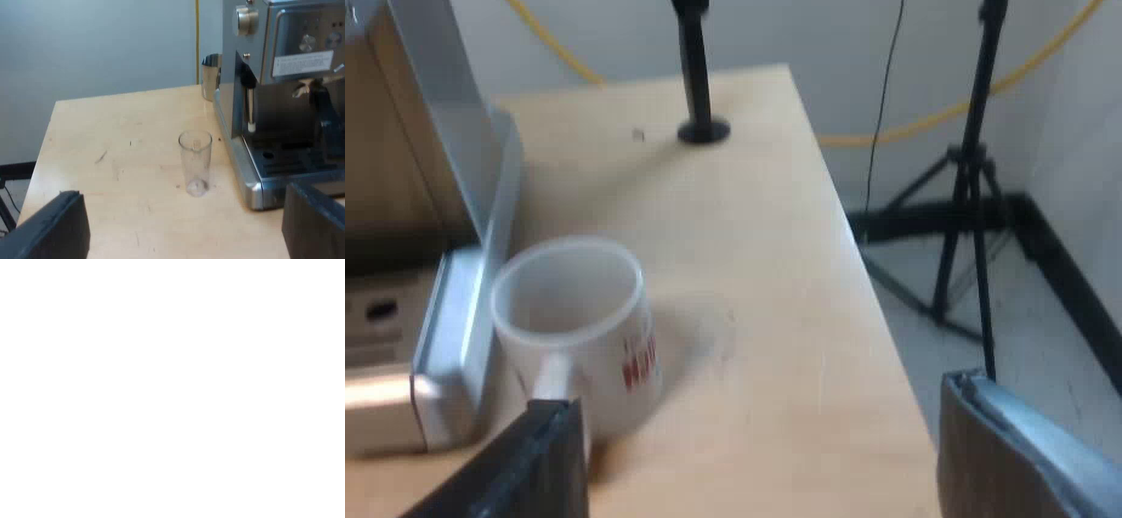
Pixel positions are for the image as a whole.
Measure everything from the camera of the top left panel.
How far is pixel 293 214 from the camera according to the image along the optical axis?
111 mm

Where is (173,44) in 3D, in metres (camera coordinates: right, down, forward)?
(-0.012, -0.388, 1.362)

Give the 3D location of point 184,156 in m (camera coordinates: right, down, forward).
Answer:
(0.012, 0.029, 0.502)

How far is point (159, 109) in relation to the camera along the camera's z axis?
76.4 cm

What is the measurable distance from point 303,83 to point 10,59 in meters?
1.214

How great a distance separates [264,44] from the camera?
1.230ft

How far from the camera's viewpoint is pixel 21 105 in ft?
4.747

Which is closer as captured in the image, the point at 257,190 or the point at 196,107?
the point at 257,190

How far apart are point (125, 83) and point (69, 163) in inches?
33.65

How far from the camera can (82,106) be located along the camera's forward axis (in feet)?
2.606

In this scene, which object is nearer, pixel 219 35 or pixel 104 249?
pixel 104 249

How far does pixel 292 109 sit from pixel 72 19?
0.998m

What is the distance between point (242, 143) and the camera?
1.877 feet

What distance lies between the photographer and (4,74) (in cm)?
135.2

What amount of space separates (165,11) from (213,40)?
0.774ft

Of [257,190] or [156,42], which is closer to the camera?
[257,190]

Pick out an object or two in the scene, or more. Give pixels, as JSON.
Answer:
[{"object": "clear measuring glass", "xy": [195, 162]}]

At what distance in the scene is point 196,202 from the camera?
0.545m
